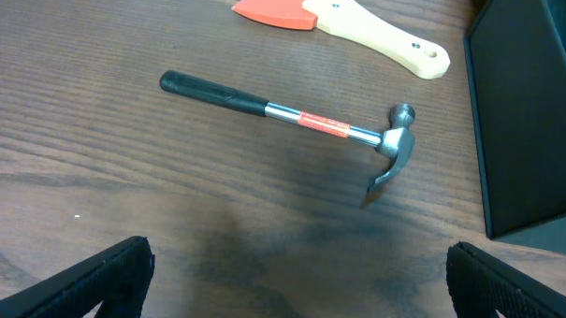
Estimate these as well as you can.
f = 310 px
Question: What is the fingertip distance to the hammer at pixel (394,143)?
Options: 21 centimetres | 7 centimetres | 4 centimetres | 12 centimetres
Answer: 12 centimetres

